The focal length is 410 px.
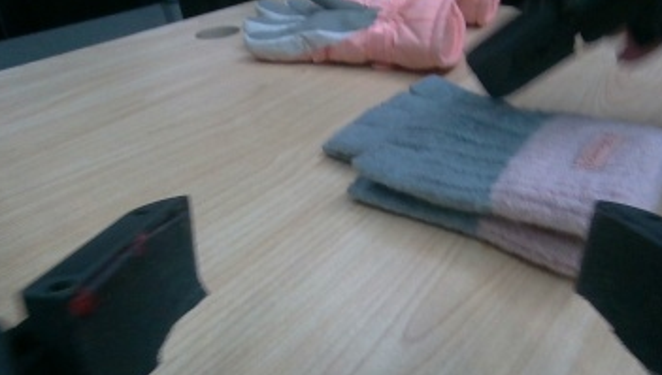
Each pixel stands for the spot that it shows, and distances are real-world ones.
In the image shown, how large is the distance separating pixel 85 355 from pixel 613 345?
154mm

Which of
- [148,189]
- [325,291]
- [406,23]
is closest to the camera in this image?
[325,291]

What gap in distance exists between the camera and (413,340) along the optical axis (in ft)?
0.465

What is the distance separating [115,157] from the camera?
0.860 feet

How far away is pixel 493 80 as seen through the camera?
0.183m

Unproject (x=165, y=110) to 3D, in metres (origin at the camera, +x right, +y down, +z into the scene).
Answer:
(-0.124, -0.058, 0.313)

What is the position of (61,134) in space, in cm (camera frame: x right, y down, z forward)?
(-18.8, -3.7, 29.4)

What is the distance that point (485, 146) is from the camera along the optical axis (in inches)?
7.67

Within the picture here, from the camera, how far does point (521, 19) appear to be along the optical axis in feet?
0.593

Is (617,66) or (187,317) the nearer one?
(187,317)

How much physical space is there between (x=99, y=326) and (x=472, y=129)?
19.0cm

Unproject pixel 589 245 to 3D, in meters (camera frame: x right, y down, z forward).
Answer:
(0.057, 0.013, 0.087)

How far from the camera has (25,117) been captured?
322 mm

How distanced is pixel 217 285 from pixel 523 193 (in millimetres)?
130

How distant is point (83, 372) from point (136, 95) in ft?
1.060

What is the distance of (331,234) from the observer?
189mm

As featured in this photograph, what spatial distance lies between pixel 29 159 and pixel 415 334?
266 mm

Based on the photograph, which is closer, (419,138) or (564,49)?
(564,49)

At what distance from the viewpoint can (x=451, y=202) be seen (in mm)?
175

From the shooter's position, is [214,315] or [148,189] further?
[148,189]

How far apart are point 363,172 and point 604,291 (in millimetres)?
130

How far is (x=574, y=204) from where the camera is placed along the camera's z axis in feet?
0.470

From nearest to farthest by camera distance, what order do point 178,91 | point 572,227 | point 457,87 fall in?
point 572,227 → point 457,87 → point 178,91
